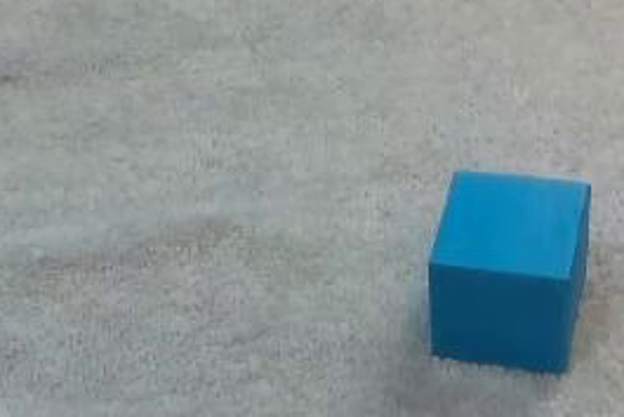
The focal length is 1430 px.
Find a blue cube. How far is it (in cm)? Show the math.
Location: (509, 243)
Endpoints: (495, 363), (518, 176)
Size in the image = sqrt((518 - 495)^2 + (363 - 176)^2) = 188 px
Physical size: about 5.4 cm
Distance from the camera = focal length * physical size / size in the image = 1430 * 5.4 / 188 = 41.1 cm
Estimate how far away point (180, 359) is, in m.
0.434
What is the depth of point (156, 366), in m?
0.434
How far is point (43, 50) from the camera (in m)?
0.554
